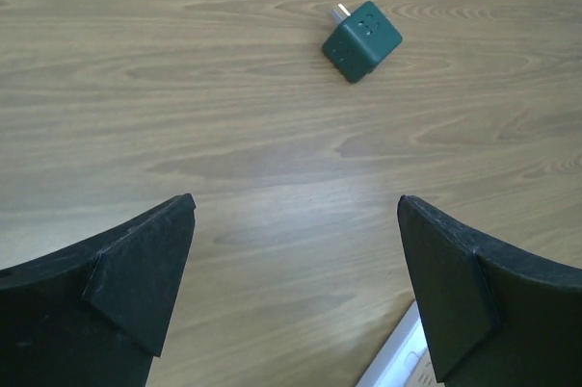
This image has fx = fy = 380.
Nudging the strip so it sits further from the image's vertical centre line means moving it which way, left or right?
Right.
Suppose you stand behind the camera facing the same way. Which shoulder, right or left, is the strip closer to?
Right.
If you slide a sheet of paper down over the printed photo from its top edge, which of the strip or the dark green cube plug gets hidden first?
The dark green cube plug.
